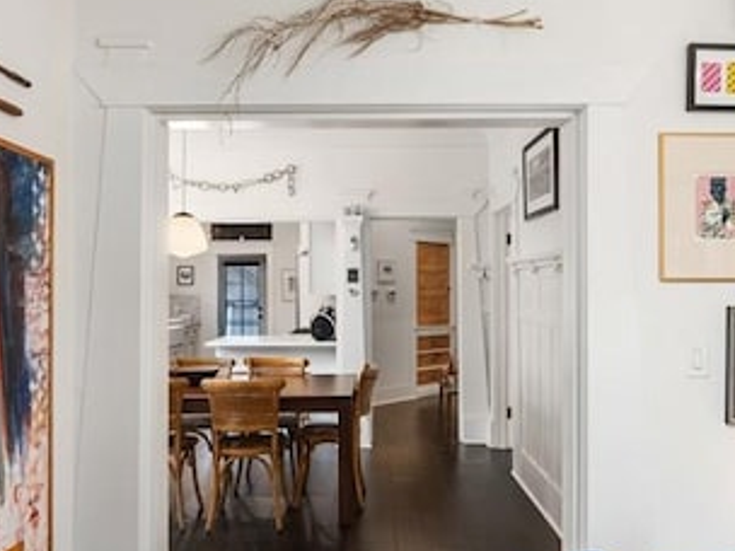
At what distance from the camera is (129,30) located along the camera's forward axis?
256 centimetres

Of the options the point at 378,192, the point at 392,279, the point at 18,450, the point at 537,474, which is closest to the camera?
the point at 18,450

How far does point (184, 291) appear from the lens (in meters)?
10.7

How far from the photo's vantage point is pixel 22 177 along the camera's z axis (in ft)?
7.01

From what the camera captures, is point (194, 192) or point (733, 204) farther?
point (194, 192)

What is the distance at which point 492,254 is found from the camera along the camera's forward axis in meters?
6.37

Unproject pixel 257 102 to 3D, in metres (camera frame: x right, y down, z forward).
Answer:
(-0.37, -0.59, 2.52)

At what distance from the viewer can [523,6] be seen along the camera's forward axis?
98.4 inches

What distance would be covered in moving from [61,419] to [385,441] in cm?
451

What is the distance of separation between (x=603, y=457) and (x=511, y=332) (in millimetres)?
3289

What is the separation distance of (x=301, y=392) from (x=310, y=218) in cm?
269

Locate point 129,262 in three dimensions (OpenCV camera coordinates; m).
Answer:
(-0.81, -0.05, 2.54)

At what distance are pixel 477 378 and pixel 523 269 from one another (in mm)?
1804

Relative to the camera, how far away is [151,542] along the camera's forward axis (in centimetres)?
258

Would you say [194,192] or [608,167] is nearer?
[608,167]

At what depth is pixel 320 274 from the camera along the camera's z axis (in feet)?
30.1

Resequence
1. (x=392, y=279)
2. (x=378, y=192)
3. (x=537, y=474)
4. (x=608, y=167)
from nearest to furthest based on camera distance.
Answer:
1. (x=608, y=167)
2. (x=537, y=474)
3. (x=378, y=192)
4. (x=392, y=279)

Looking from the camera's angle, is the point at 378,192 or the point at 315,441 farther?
the point at 378,192

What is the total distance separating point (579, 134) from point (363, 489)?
3.14 metres

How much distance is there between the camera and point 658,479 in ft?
8.08

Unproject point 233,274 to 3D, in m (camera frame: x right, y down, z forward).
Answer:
(-1.92, -0.01, 10.64)

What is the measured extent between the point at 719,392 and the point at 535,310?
2.36 metres

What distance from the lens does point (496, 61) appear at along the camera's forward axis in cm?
249
